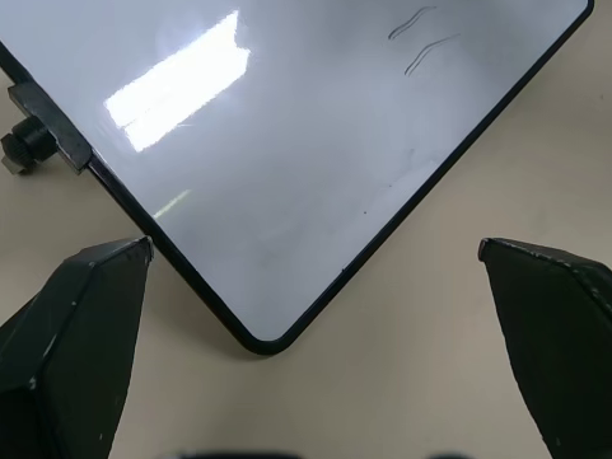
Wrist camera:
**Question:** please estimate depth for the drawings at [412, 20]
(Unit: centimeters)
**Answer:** 19.9 centimeters

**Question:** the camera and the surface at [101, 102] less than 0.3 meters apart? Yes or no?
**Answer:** yes

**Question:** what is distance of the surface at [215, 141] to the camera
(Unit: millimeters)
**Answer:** 153 millimeters

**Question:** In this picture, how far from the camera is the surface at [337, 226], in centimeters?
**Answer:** 17.0 centimeters

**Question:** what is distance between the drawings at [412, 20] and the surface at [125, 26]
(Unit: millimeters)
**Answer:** 113 millimeters

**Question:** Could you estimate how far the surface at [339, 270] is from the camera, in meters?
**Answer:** 0.168 meters

